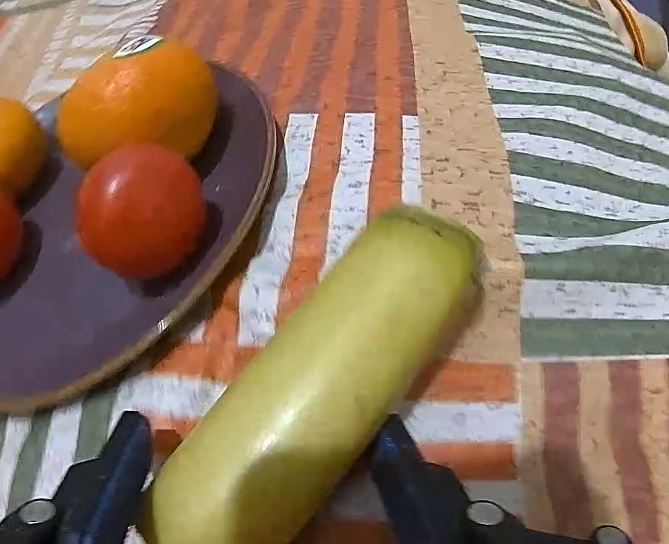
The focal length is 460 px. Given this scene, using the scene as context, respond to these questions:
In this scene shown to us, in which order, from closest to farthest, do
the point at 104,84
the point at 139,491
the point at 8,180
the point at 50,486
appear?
the point at 139,491
the point at 50,486
the point at 104,84
the point at 8,180

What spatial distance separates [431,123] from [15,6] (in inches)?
16.18

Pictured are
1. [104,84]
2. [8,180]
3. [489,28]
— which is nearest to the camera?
[104,84]

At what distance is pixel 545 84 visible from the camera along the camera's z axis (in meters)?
0.20

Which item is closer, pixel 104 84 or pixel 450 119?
pixel 104 84

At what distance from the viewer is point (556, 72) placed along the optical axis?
201 millimetres

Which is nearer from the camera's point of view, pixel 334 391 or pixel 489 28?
pixel 334 391

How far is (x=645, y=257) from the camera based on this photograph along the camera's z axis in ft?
0.44

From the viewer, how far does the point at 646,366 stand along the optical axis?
0.402 feet

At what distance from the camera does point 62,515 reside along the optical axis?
0.210 feet

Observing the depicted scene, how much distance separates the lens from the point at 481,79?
0.20m

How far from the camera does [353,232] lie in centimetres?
15.2

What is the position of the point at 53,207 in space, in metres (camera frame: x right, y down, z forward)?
(-0.132, -0.034, 0.188)

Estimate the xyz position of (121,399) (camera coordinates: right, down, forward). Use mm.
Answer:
(-65, 39, 126)

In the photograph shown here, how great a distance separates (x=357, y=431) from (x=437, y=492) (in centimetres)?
2.4

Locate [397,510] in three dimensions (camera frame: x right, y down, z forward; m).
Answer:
(0.014, 0.047, 0.083)

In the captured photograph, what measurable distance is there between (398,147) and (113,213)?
10.8cm

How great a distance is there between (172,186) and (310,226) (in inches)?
1.89

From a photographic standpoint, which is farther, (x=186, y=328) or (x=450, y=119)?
(x=450, y=119)

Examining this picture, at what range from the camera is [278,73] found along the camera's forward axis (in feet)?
0.70

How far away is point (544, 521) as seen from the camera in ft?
0.32

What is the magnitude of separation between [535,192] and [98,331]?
16.4cm

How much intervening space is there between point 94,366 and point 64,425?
25 millimetres
